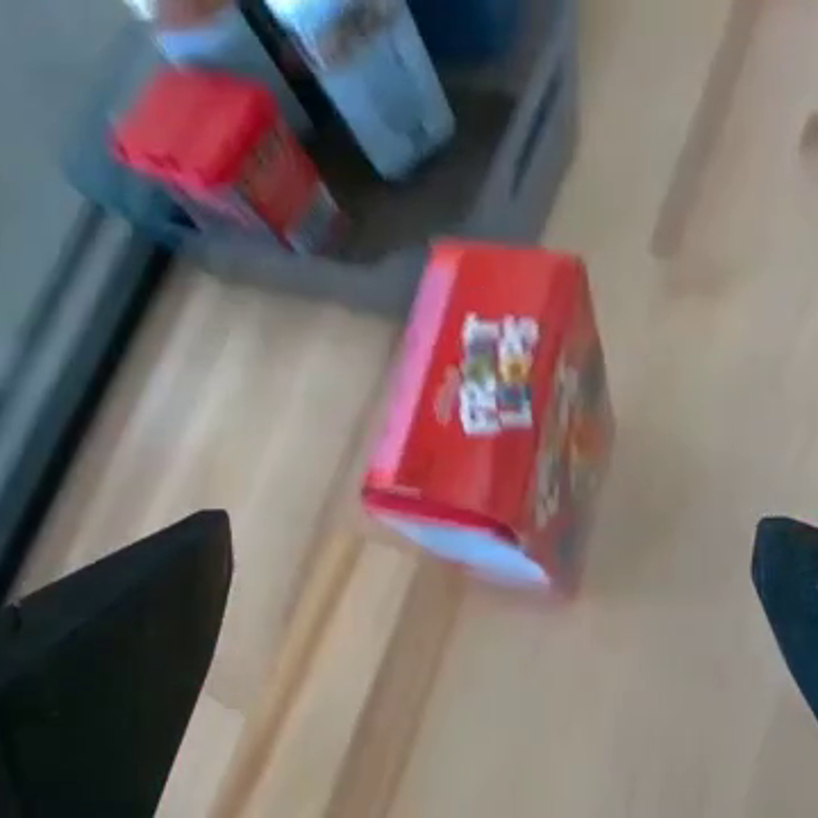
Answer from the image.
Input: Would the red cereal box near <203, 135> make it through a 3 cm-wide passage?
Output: No
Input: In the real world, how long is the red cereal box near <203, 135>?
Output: Based on the photo, the length of the red cereal box near <203, 135> is estimated at 8.3 cm.
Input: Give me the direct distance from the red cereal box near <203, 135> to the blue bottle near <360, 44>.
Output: The blue bottle near <360, 44> lies at a distance from the red cereal box near <203, 135> of about 6.8 cm.
